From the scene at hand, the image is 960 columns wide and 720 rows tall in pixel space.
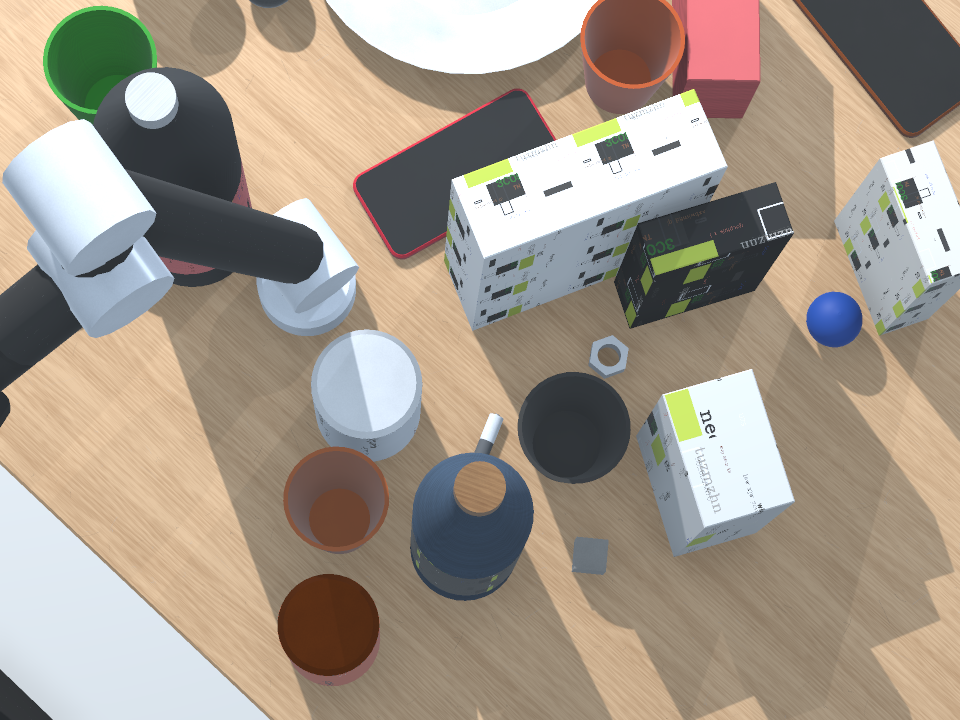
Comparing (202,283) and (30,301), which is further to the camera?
(202,283)

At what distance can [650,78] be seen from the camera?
5.664 feet

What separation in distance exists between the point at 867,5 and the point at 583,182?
36.8 centimetres

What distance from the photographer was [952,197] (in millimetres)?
1549

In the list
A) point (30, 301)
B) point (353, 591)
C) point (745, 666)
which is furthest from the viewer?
point (745, 666)

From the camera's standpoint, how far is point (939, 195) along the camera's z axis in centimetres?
154.9

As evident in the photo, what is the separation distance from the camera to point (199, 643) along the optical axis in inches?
64.54

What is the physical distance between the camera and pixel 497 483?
1.365m

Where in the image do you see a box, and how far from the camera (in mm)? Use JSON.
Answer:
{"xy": [713, 463], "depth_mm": 1508}

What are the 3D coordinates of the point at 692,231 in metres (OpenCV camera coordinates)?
(0.138, -0.083, 1.533)

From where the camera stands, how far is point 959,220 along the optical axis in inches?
60.88

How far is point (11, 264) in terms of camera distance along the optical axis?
1.686m

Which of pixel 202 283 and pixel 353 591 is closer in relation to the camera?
pixel 353 591

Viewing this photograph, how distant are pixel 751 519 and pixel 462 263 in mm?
259

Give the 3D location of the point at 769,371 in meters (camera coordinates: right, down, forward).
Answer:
(0.207, 0.008, 1.692)

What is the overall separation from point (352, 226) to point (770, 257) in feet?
1.013

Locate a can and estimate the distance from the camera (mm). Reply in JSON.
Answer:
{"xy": [329, 629], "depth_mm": 1523}

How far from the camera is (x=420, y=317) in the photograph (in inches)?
66.53

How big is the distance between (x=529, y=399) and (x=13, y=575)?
1.008 metres
